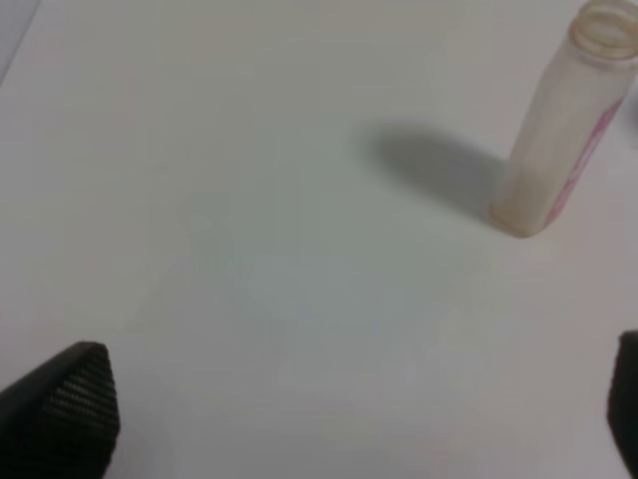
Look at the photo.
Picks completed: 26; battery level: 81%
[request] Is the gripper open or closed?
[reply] Wide open
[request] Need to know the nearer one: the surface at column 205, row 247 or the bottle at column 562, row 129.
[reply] bottle at column 562, row 129
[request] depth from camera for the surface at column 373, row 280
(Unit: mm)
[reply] 404
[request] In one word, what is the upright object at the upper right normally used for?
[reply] Storage
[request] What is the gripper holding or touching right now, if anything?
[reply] Nothing
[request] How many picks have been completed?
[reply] 26 picks
